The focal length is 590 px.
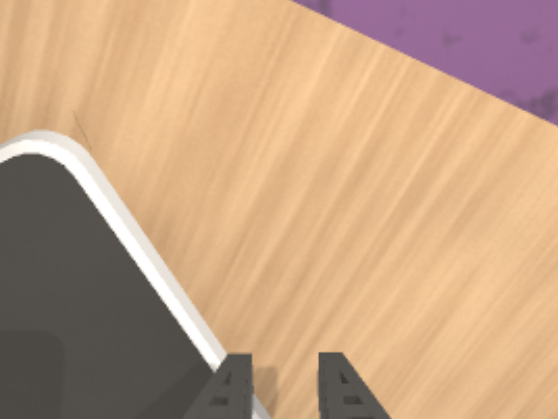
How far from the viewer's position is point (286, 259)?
0.131 m

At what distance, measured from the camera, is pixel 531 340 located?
0.141m

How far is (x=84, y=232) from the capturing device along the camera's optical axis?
0.119 metres

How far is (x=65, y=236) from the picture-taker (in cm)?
11.9

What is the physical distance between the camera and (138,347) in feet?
0.436

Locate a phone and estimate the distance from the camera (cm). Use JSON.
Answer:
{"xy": [53, 338], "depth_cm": 13.2}

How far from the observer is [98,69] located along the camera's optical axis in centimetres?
11.1

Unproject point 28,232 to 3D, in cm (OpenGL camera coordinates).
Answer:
(-5.1, -0.5, -11.9)

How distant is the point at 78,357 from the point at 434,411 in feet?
0.296

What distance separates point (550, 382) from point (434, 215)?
5.9 centimetres

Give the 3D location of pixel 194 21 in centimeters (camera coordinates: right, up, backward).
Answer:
(-1.5, 3.4, -10.7)

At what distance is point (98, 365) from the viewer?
13.6cm

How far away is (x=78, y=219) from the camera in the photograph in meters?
0.117
